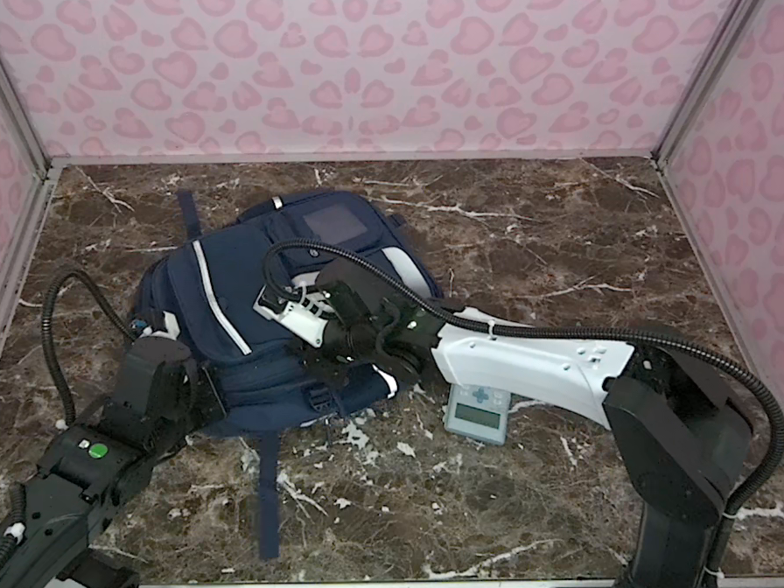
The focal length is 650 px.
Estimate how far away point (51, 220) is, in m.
1.145
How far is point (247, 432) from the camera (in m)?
0.885
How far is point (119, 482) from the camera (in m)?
0.570
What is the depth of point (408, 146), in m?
1.253
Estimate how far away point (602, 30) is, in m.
1.067
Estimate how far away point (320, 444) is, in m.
0.890
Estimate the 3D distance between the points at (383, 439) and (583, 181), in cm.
61.7
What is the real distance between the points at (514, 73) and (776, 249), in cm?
48.4
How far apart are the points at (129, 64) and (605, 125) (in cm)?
87.2
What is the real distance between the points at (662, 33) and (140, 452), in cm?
100.8
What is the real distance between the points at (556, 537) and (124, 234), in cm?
79.2
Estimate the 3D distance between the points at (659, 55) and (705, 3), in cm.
10.4
